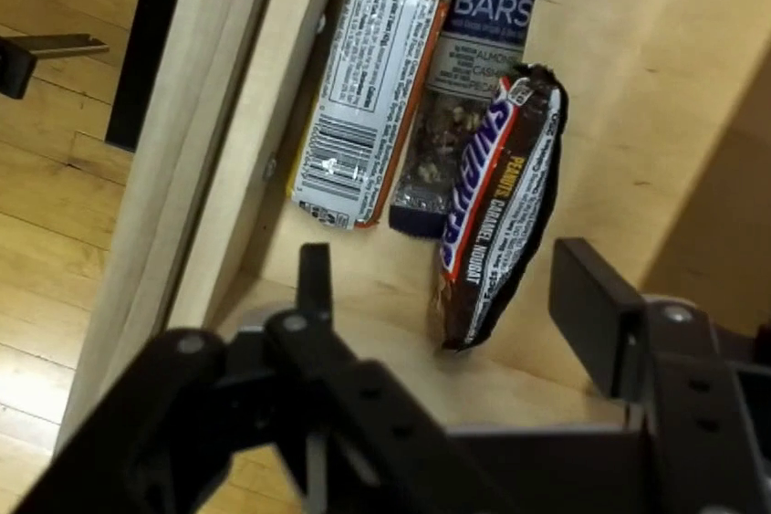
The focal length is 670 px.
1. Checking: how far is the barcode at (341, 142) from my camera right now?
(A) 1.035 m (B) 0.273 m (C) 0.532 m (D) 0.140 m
(B)
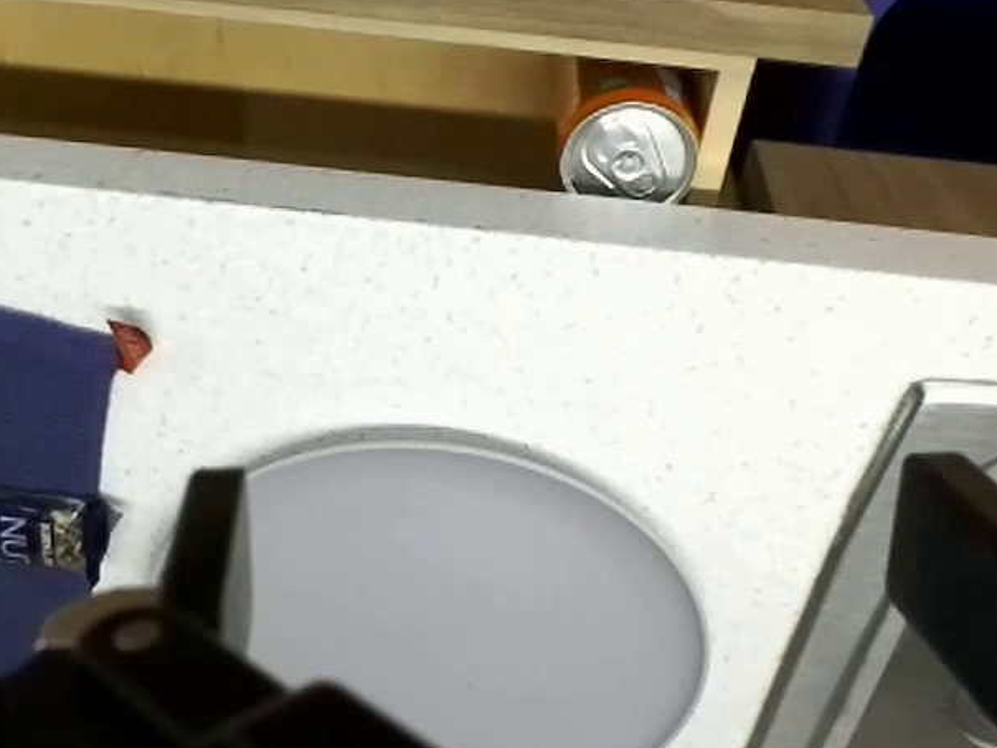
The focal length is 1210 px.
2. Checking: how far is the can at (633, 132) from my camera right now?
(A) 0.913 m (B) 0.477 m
(B)
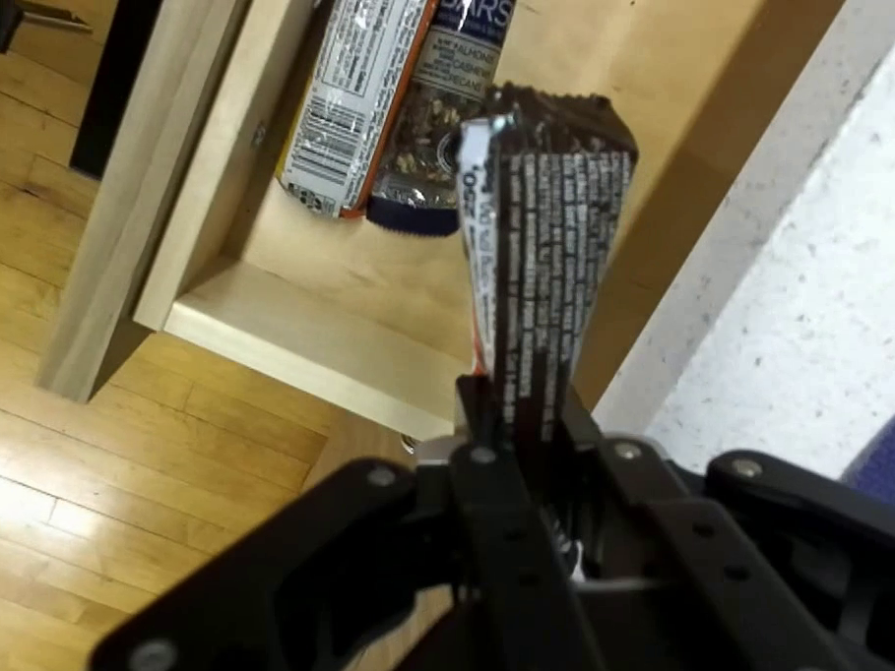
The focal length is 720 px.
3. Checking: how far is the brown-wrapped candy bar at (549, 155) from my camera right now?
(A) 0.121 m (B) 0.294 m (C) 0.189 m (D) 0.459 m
(A)
